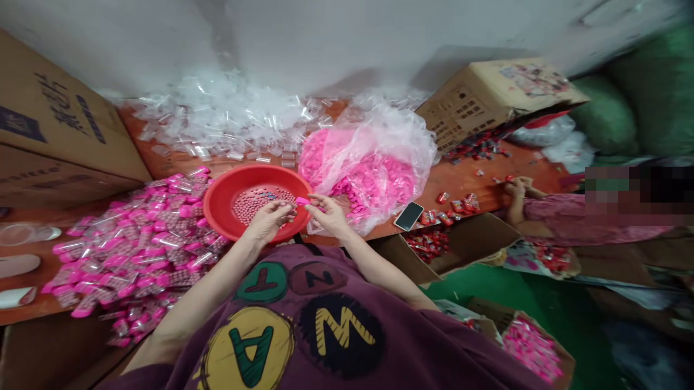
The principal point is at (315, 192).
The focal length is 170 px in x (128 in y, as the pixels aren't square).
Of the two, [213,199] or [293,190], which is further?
[293,190]

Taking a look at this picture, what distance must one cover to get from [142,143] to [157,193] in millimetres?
276

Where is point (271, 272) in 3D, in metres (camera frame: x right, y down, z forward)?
(-0.069, 0.168, 0.271)

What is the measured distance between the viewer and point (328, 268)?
0.311 meters

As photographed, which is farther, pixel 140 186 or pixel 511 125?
pixel 511 125

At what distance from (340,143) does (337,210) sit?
1.275 ft

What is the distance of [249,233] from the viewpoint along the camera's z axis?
34.8 centimetres

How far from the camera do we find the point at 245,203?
0.623m

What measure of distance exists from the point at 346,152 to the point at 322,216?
33.0 centimetres

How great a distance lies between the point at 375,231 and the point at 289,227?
14.03 inches

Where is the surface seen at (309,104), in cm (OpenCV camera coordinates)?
(-2.5, -53.1, 78.3)

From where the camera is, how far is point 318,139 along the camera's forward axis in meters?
0.647

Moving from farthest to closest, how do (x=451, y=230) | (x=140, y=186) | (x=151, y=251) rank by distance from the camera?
(x=451, y=230), (x=140, y=186), (x=151, y=251)

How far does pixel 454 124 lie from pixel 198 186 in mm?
1050

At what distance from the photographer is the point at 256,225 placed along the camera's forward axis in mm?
355

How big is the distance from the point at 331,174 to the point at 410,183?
1.138 feet

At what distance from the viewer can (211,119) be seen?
0.624 meters

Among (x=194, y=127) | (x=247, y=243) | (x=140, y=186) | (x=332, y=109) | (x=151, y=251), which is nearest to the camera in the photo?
(x=247, y=243)

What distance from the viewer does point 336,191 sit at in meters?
0.670

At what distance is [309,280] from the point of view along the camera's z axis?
26.8cm

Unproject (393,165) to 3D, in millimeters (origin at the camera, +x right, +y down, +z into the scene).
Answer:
(327, -149, 711)

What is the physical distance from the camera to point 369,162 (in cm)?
69.2
